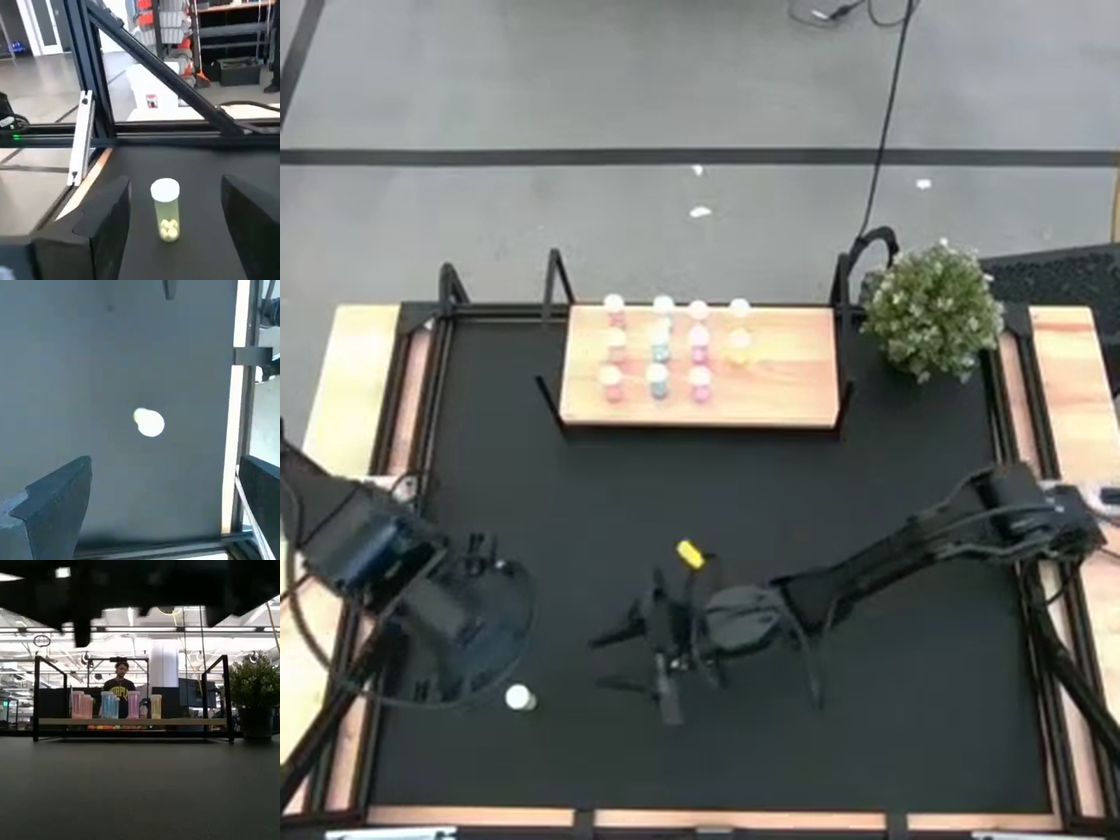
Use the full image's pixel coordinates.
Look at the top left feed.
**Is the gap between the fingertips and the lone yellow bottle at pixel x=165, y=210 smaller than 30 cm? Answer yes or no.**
Yes.

